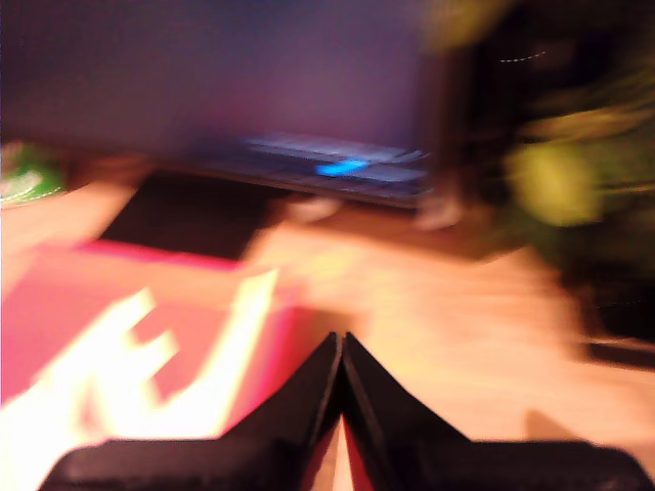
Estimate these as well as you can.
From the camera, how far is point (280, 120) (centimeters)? 32.8 cm.
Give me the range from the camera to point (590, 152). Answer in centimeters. 26.7 cm.
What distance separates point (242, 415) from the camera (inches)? 10.7 in.
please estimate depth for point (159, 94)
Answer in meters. 0.347 m.
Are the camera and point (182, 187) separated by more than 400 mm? Yes.
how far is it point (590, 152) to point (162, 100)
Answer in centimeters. 29.2 cm.
